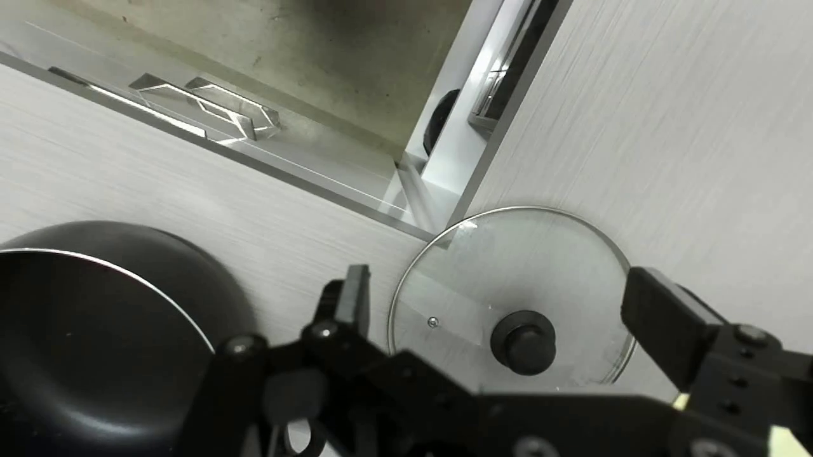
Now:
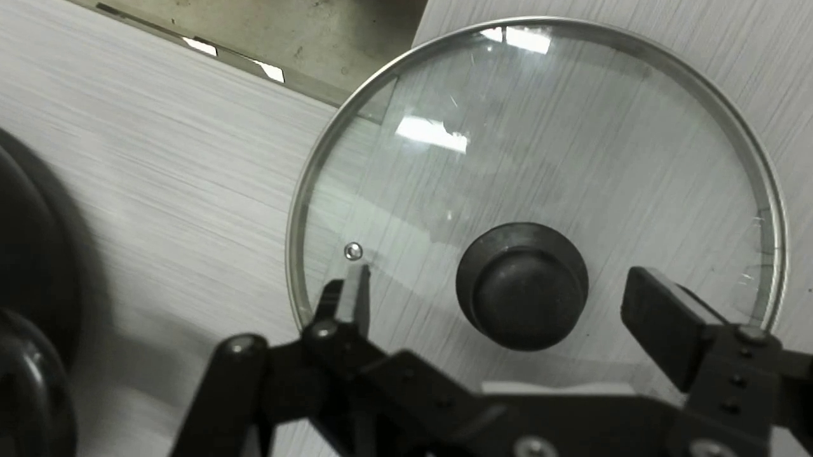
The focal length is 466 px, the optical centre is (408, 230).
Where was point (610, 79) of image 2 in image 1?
[571, 237]
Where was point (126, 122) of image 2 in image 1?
[286, 242]
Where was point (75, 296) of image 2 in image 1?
hidden
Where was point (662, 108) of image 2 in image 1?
[595, 253]
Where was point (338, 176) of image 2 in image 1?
[420, 279]
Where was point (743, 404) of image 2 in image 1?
on the gripper
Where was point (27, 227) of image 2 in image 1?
[237, 315]
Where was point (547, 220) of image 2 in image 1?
[533, 305]
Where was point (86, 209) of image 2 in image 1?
[248, 292]
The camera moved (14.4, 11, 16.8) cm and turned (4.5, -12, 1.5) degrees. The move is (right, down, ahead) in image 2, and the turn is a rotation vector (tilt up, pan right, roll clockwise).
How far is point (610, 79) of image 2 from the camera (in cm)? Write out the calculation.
Same point in image 1: (571, 237)
Lens distortion: small
Without the rotation = (571, 237) rotated by (-4.5, 12, -1.5) degrees = (693, 270)
Shift in y = 270 - 79 = 191 px
Pixels from centre = 270 - 230 = 40 px
Depth = (focal length * move down - pixels from centre * move ahead) / shift = (466 * 11 - 40 * 16.8) / 191 = (5126 - 672) / 191 = 4454 / 191 = 23.3 cm
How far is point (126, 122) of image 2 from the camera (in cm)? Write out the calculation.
Same point in image 1: (286, 242)
Lens distortion: small
Without the rotation = (286, 242) rotated by (-4.5, 12, -1.5) degrees = (387, 280)
Shift in x = 387 - 126 = 261 px
Pixels from centre = 387 - 408 = -21 px
Depth = (focal length * move right - pixels from centre * move ahead) / shift = (466 * 14.4 - (-21) * 16.8) / 261 = (6710.4 - (-352.8)) / 261 = 7063.2 / 261 = 27.1 cm
